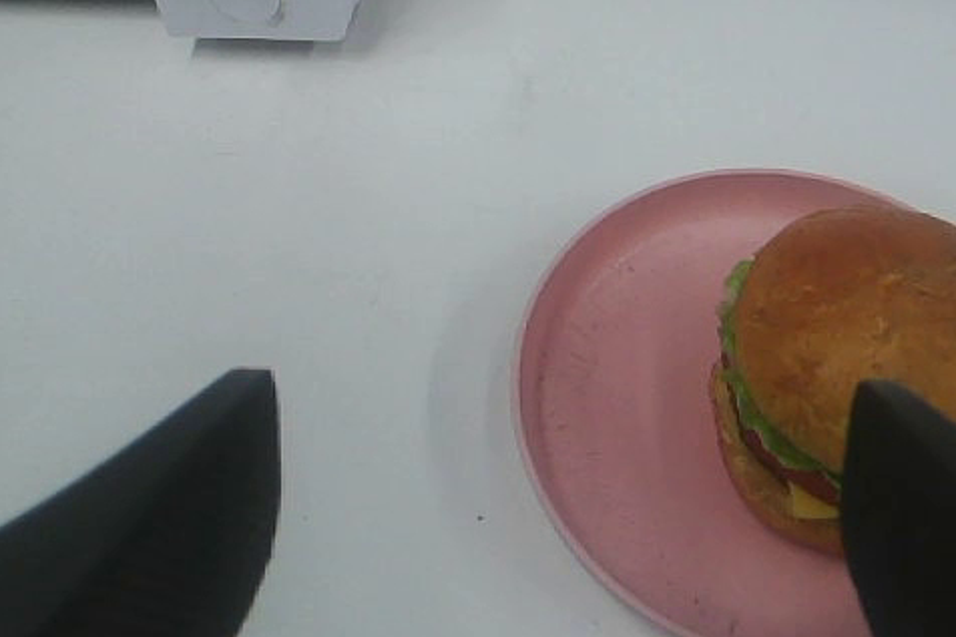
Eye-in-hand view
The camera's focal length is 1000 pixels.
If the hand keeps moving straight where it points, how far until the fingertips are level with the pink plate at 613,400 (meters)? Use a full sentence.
Moving straight along its axis, the tool tip reaches the level of the pink plate at 613,400 after 0.232 m.

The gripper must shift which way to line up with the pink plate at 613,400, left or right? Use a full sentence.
Relative to the end effector, the pink plate at 613,400 falls on the right.

